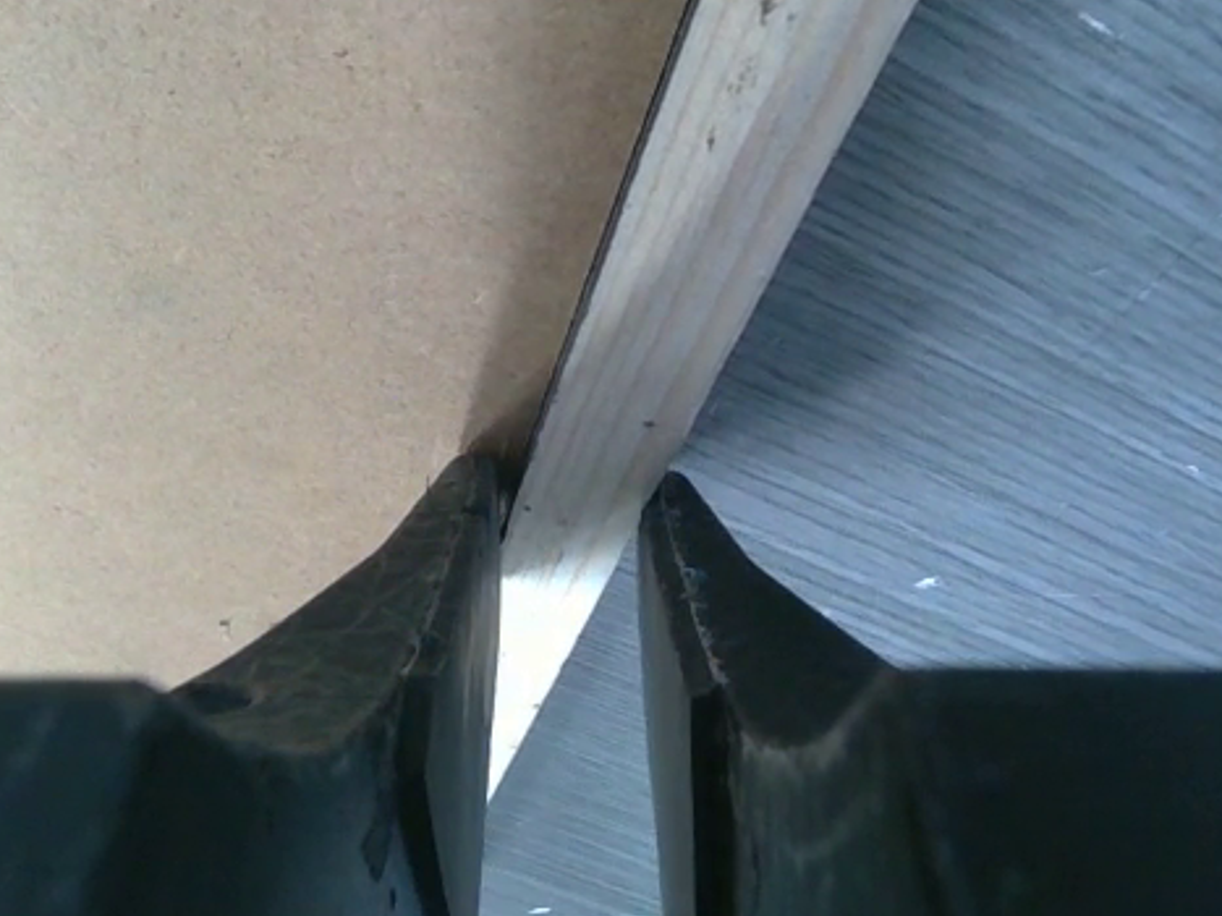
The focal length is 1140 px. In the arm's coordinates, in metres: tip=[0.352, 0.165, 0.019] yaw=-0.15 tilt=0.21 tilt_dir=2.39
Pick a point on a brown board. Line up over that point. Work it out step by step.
Brown board: at (87, 43)
Spot straight below the gripper: (570, 488)
Offset right in the image ≈ -0.048 m
Offset up in the image ≈ 0.061 m
Image right, in the arm's axes = (cos(yaw), sin(yaw)) = (cos(-0.15), sin(-0.15)) = (0.989, -0.149)
Image up, in the arm's axes = (-sin(yaw), cos(yaw)) = (0.149, 0.989)
Move = offset right × image right + offset up × image up = -0.048 × (0.989, -0.149) + 0.061 × (0.149, 0.989) = (-0.038, 0.067) m
New position = tip + move = (0.352, 0.165) + (-0.038, 0.067) = (0.314, 0.232) m
Distance to move = √((-0.038)² + 0.067²) = 0.077 m
Lined up already (within 0.02 m)? 0.077 ≥ 0.02, so no
